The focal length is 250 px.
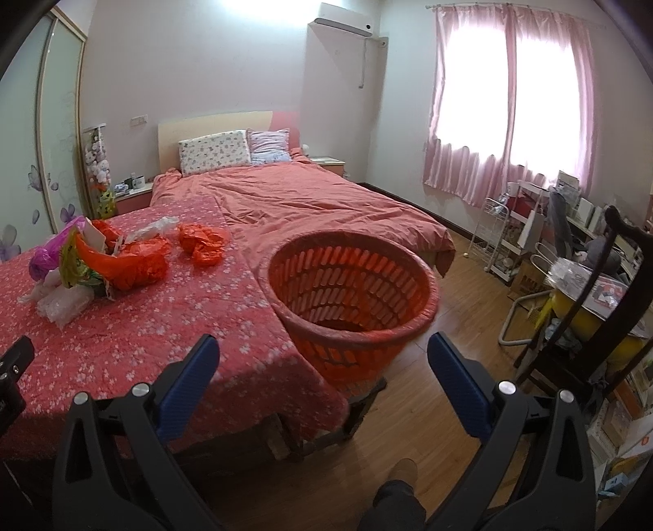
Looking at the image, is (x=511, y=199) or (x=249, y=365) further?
(x=511, y=199)

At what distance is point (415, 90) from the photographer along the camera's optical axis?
2.214 meters

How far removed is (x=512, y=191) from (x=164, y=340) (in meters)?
2.054

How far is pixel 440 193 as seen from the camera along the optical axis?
2430 mm

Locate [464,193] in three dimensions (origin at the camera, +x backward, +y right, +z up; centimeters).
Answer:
(-213.0, 137.6, 72.9)

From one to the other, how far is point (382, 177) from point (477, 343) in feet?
8.304

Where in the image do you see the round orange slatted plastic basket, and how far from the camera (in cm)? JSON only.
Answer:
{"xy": [351, 286], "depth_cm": 52.9}

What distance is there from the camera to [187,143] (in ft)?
6.070

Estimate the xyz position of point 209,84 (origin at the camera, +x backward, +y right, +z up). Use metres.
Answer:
(-1.796, -1.135, 1.800)

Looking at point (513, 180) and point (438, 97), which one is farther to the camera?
point (438, 97)

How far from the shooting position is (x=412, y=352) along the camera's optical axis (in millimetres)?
1113

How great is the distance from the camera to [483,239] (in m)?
2.050

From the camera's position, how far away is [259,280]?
1.098 feet

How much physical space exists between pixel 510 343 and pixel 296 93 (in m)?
2.965

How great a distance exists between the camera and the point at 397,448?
2.331ft

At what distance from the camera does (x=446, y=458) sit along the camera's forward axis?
64.7 centimetres

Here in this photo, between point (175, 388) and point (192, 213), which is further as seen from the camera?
point (192, 213)

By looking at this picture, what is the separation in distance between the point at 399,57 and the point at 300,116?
149.9 cm
